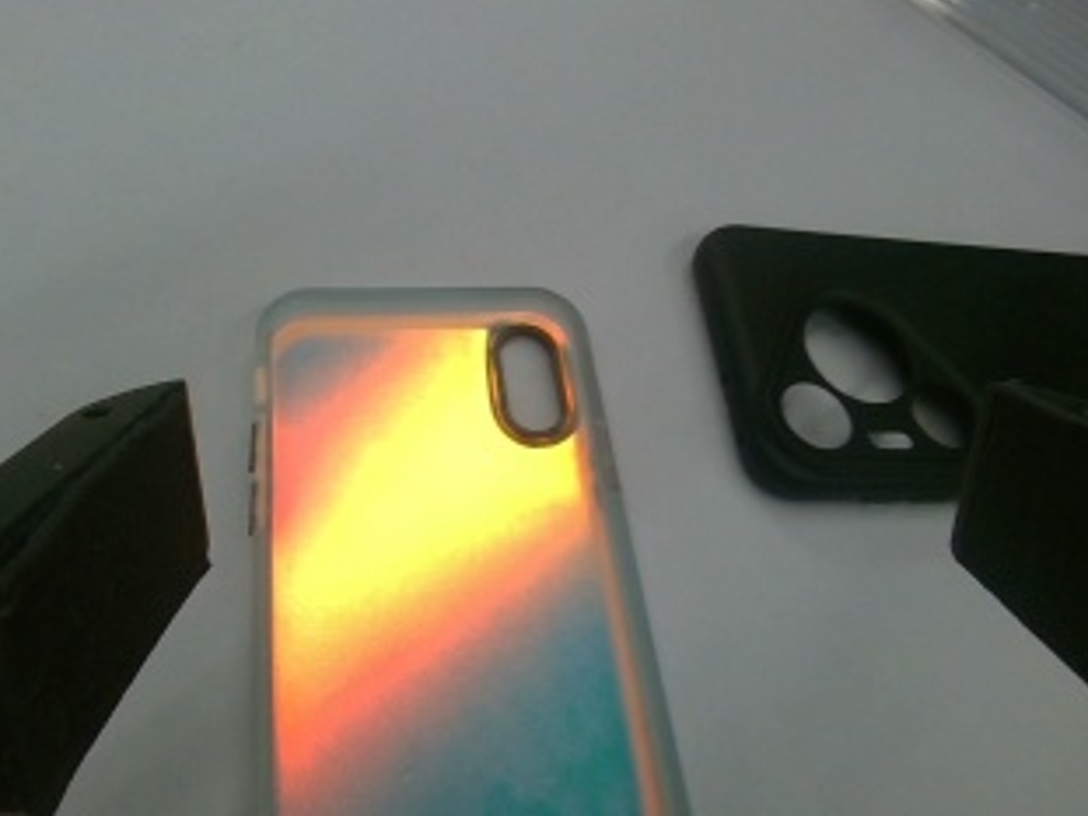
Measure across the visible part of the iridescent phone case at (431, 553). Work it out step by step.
Actual span ≈ 7.6 cm
Endpoints: (257, 553), (627, 553)
Apparent span = 627 - 257 = 370 px
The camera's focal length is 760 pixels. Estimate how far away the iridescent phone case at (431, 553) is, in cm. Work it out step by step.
Distance from the camera = focal length · actual span / apparent span = 760 · 7.6 / 370 = 15.6 cm
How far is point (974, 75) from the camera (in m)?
0.280
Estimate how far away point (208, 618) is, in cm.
14.1
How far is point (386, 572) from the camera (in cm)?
15.2
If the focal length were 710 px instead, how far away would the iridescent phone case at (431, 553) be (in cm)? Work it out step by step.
Distance from the camera = focal length · actual span / apparent span = 710 · 7.6 / 370 = 14.6 cm
